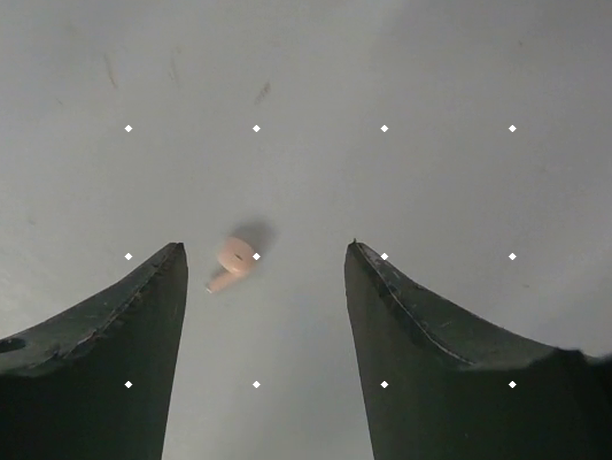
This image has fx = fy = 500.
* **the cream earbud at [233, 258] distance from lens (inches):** 9.3
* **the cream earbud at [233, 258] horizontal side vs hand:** left
